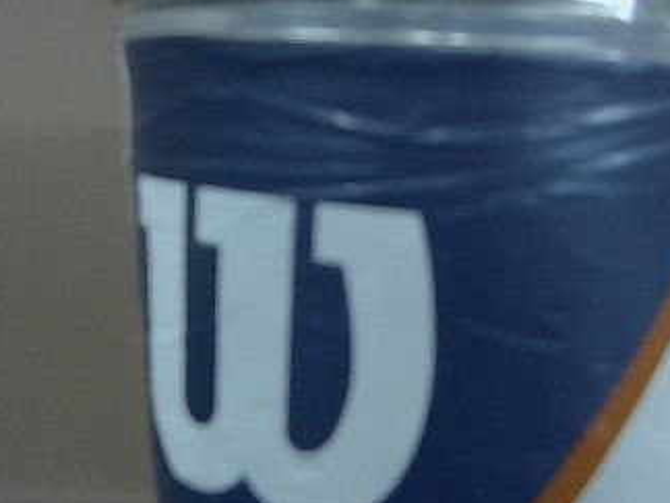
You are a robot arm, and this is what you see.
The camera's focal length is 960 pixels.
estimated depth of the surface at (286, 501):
9.6 centimetres
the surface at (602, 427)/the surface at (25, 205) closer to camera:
The surface at (602, 427)
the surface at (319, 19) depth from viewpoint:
9.0 centimetres
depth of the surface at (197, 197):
9.7 centimetres
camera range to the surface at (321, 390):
9.4 centimetres
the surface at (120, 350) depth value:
19.9 centimetres
